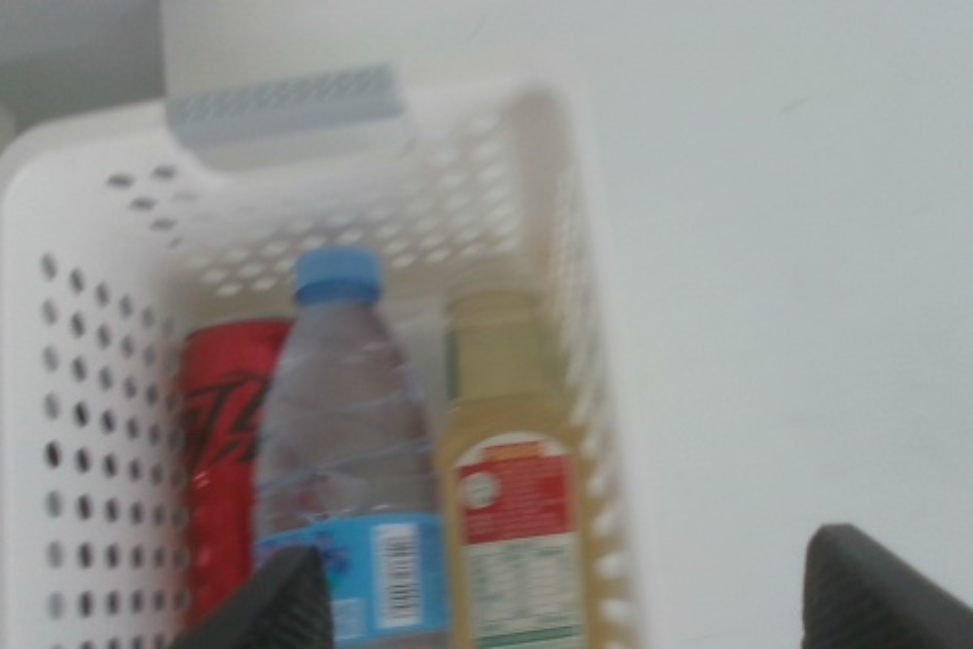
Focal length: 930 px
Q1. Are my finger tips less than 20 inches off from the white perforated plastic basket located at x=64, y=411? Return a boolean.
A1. true

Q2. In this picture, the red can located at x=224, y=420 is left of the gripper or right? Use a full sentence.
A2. Relative to my fingers, the red can located at x=224, y=420 is on my left.

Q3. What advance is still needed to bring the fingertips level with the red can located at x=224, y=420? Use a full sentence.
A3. Along the tool axis, the red can located at x=224, y=420 sits beyond the tool tip by 9.2 inches.

